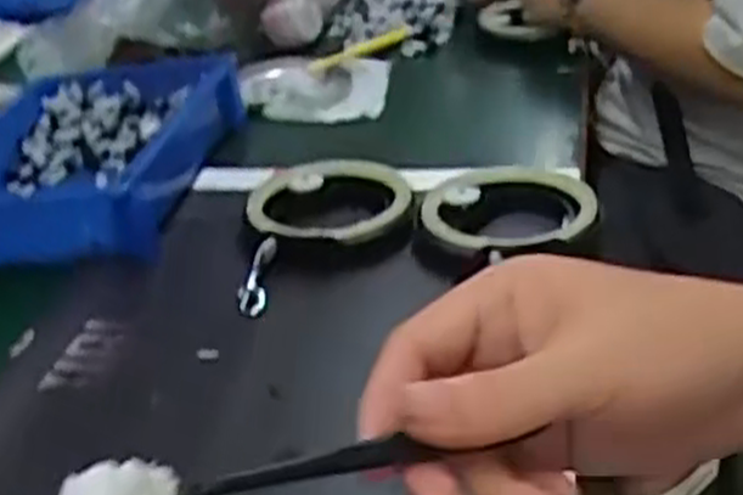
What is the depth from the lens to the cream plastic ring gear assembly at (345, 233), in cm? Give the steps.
Edges: (246, 202), (412, 202)
True size across the line of sight ≈ 12.7 cm
Apparent size = 412 - 246 = 166 px
Focal length ≈ 970 px
Depth = focal length × true size / apparent size = 970 × 12.7 / 166 = 74.2 cm
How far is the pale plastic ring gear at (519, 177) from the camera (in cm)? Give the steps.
Edges: (420, 209), (598, 209)
True size across the line of sight ≈ 13.2 cm
Apparent size = 598 - 420 = 178 px
Depth = focal length × true size / apparent size = 970 × 13.2 / 178 = 71.9 cm
